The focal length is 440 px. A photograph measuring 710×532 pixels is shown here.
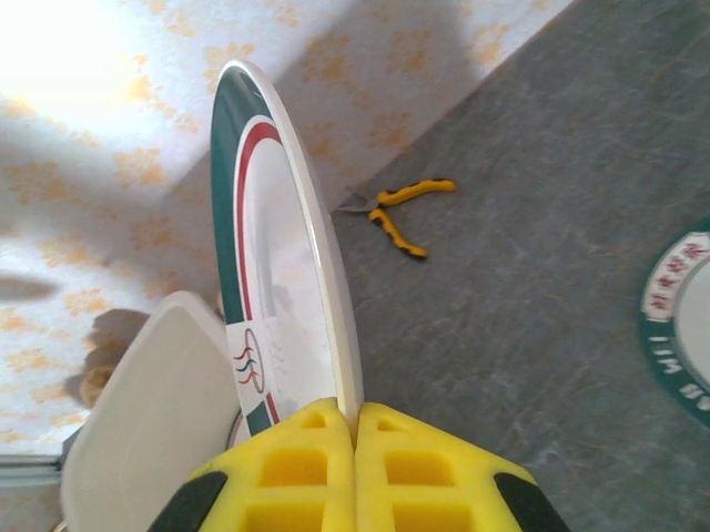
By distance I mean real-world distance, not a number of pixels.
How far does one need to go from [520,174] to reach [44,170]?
472 millimetres

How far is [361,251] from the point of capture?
1.746 feet

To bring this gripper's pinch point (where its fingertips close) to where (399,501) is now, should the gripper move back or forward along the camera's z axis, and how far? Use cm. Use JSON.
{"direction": "back", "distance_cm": 3.6}

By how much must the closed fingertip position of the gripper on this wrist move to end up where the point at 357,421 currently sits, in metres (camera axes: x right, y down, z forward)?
(-0.001, -0.005, -0.012)

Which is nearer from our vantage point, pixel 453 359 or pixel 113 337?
pixel 453 359

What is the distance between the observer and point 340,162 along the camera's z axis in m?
0.54

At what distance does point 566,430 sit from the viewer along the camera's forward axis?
34.6cm

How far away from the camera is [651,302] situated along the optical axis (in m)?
0.33

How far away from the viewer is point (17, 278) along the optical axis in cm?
49.4

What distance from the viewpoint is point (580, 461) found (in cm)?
33.4

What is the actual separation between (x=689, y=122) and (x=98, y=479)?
2.075ft

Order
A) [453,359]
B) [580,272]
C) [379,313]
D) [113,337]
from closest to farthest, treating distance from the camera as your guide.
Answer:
1. [580,272]
2. [453,359]
3. [379,313]
4. [113,337]

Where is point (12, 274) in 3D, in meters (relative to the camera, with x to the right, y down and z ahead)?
(-0.394, 0.014, 0.488)

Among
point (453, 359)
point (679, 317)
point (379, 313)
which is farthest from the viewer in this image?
point (379, 313)

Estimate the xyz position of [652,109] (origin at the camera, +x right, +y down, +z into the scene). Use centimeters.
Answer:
(26.9, -14.1, 39.3)

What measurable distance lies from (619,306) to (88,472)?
50.3cm

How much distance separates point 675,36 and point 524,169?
17.7cm

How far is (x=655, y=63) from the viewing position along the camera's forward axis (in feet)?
1.33

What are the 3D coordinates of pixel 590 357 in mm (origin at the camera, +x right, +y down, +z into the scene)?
(190, 78, 355)

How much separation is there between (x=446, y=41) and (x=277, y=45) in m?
0.18

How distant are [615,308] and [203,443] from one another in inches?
17.62

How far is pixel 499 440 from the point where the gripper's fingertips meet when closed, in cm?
32.6

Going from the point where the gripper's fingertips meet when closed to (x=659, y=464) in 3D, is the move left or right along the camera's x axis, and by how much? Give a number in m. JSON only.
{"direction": "right", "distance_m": 0.214}

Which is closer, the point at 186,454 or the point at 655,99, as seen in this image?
the point at 655,99

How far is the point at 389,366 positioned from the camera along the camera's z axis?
45.6cm

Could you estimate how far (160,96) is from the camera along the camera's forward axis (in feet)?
1.33

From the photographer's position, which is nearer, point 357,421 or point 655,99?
point 357,421
